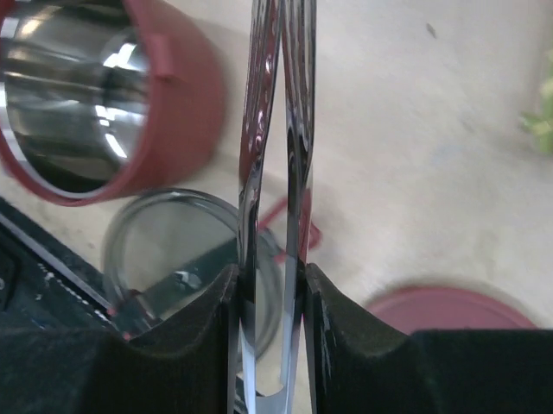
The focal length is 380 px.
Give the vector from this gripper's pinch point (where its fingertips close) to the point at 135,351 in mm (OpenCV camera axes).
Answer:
(-14, -12, -106)

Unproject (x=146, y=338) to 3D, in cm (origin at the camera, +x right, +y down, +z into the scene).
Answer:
(-2.6, 2.6, 7.4)

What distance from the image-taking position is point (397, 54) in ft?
0.774

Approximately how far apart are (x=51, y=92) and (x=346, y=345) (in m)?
0.291

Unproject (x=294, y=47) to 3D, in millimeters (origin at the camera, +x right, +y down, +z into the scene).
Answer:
(5, -43, 102)

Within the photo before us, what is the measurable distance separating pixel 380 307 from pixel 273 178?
11.8 centimetres

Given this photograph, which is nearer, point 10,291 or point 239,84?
point 239,84

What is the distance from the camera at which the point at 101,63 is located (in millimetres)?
282

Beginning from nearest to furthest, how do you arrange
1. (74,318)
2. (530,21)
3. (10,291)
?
(530,21), (74,318), (10,291)

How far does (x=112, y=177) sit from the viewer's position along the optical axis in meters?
0.299

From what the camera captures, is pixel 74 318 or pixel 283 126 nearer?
pixel 283 126

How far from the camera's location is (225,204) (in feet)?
0.836

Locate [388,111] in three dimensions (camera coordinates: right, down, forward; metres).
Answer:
(0.072, -0.062, 0.242)

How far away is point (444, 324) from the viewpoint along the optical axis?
0.243 metres

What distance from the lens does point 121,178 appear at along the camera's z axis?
0.694 ft

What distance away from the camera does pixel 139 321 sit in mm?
307

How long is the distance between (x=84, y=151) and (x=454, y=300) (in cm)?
28.8

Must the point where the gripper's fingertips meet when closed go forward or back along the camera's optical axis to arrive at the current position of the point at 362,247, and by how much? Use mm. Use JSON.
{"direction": "forward", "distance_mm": 113}

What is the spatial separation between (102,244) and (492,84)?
1.117ft

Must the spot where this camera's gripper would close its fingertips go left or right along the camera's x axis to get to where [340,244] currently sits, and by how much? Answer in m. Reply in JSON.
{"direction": "right", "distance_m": 0.047}

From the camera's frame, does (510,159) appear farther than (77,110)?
No

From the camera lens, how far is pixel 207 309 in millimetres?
97

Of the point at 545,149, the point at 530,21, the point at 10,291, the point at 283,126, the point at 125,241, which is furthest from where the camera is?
the point at 10,291

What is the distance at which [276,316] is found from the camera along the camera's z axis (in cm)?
27.8

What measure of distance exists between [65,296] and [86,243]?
0.220 feet

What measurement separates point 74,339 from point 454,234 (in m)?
0.242

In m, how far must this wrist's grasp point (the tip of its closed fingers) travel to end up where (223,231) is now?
0.153
